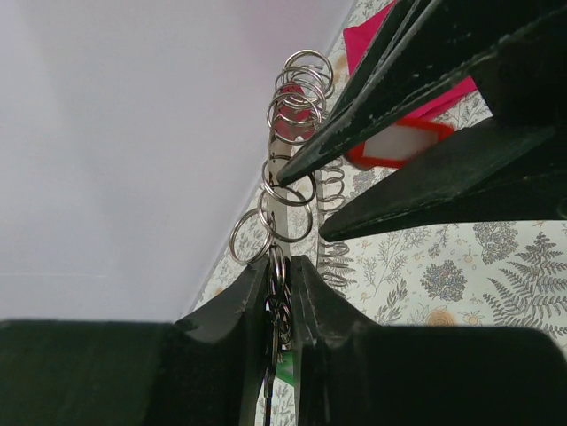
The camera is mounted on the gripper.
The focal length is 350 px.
Which is closest to the camera between the spot at (x=445, y=228) and the spot at (x=340, y=56)? Reply in plain English.
=> The spot at (x=445, y=228), it seems.
Given the spot at (x=216, y=311) and the spot at (x=270, y=201), return the one farther from the camera. Reply in plain English.
=> I'd go with the spot at (x=270, y=201).
how far between the spot at (x=216, y=311) and the spot at (x=226, y=169)
Reply in plain English.
=> Looks like 75.6 cm.
Less than 100 cm between the lens and the spot at (x=226, y=169)?
=> yes
How far would I have to move to get from the spot at (x=445, y=228) to the spot at (x=170, y=70) in a straight line? Reply in plain English.
=> That's roughly 56.8 cm.
Along the viewing direction, how far away is the spot at (x=170, y=70)? Reply in plain English.
=> The depth is 66.1 cm.
Tell me how far into the scene the spot at (x=391, y=307) sits, measured from the camera. Reply in plain English.
=> 52.6 cm.
